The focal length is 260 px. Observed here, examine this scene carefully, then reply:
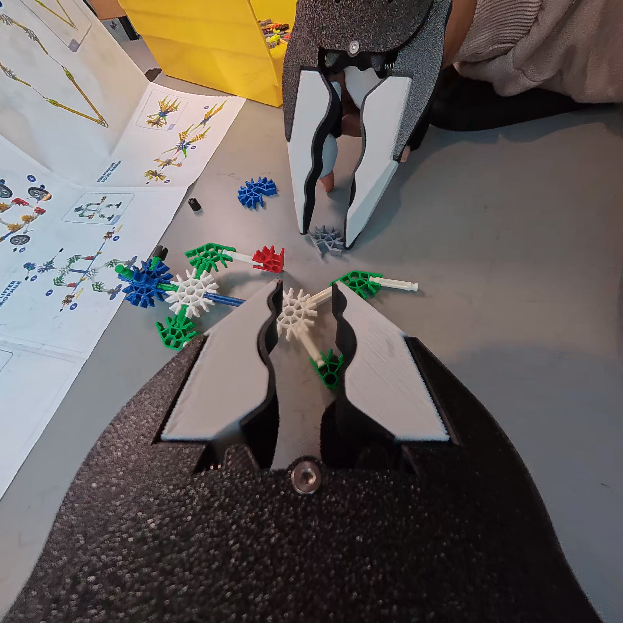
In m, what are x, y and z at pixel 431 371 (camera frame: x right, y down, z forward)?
(0.038, 0.019, 0.082)

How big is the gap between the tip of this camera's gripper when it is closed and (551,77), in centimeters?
28.1

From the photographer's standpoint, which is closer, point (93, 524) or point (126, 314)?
point (93, 524)

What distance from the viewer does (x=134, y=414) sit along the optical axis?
0.07 metres

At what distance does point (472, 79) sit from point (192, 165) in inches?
11.82

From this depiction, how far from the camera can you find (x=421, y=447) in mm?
62

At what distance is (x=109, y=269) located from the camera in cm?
24.0

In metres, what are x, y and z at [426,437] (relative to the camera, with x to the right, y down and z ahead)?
(0.028, 0.030, 0.063)

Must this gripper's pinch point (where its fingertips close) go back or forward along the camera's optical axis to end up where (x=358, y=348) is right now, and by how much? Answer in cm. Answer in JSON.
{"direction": "back", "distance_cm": 6.2}

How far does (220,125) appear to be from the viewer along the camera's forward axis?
33.0 cm

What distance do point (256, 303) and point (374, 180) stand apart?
122mm

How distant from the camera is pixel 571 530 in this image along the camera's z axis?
0.12 m

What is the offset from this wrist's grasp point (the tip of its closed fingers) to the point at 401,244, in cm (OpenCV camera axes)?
(7.0, -3.7, 5.0)

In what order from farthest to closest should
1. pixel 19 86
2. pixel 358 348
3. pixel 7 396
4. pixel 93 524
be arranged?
pixel 19 86, pixel 7 396, pixel 358 348, pixel 93 524

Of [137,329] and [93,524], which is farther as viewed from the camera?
[137,329]

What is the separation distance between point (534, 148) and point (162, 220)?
13.74 inches

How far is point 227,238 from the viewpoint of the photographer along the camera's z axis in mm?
237

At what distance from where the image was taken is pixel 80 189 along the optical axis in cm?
30.8

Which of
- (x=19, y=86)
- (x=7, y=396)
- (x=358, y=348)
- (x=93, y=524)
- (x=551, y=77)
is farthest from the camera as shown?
(x=19, y=86)

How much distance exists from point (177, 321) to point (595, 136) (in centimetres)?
37.2

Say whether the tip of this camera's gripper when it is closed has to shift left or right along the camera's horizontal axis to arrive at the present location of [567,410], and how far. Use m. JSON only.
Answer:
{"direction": "right", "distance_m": 0.134}

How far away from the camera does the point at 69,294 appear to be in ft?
0.77

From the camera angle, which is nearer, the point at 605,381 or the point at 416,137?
the point at 605,381

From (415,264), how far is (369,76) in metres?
0.13

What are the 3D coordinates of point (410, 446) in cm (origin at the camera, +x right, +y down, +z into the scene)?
(2.3, 3.2, 6.2)

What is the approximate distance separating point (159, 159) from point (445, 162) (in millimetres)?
318

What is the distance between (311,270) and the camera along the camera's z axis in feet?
0.67
